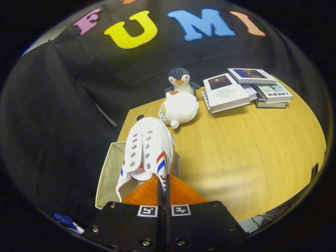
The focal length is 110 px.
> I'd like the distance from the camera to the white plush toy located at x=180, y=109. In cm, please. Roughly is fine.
46 centimeters.
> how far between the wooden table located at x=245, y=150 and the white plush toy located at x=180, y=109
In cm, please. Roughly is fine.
Just about 31 centimeters.
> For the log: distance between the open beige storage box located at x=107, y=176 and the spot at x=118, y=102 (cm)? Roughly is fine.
I'd say 76 centimeters.
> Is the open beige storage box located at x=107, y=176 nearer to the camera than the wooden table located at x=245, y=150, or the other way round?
The open beige storage box, I think.
